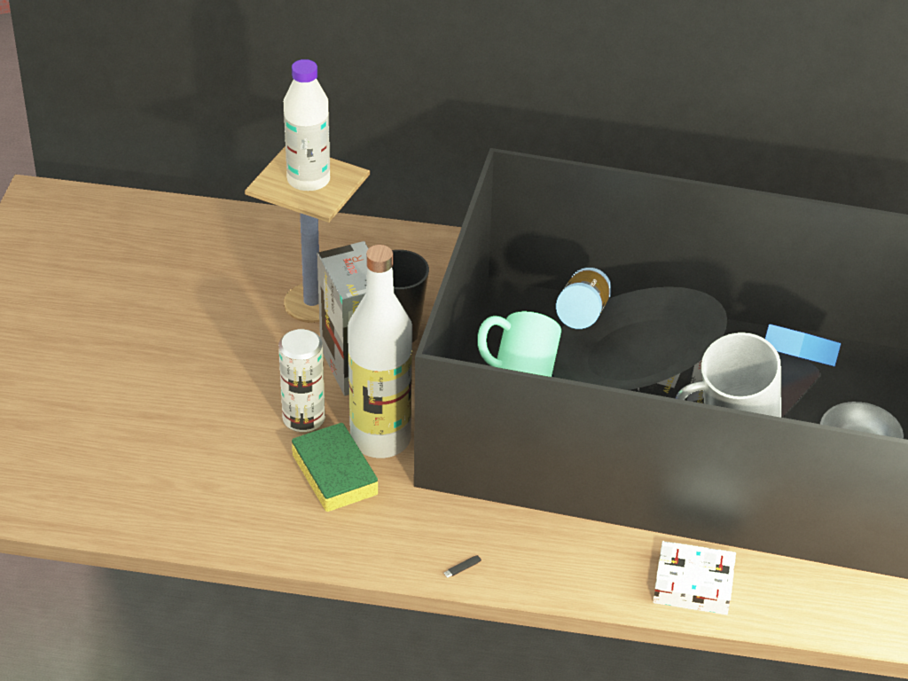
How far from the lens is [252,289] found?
2.69m

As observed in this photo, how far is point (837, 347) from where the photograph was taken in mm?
2458

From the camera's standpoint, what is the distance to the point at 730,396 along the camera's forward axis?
2.25 m

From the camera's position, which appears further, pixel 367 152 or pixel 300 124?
pixel 367 152

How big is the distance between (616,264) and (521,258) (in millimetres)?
129

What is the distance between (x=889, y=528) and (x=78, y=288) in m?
1.11

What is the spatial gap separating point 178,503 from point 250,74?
691 mm

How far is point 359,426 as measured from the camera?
8.015 ft

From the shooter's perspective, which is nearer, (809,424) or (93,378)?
(809,424)

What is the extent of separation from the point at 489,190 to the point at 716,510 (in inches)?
20.84

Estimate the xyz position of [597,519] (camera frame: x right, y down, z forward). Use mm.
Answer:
(172, 214, 2398)

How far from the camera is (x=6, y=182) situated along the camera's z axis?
4.18 metres

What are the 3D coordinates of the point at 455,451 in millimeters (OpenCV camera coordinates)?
(2, 132, 2375)

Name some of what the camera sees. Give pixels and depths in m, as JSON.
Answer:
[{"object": "plate", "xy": [641, 338], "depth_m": 2.459}, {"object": "mug", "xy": [523, 342], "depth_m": 2.354}]

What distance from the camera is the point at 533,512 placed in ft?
7.90

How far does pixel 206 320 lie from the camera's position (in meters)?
2.64

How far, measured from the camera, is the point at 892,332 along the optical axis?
2.61 metres
